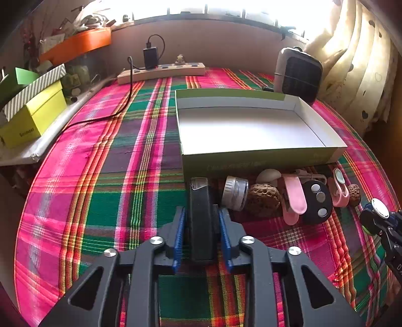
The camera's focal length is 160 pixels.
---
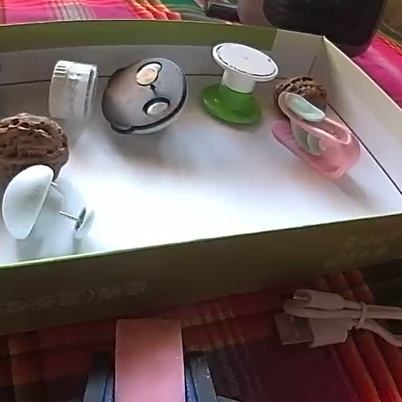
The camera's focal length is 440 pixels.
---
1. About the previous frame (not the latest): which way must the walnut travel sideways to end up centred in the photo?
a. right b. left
b
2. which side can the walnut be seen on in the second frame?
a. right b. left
b
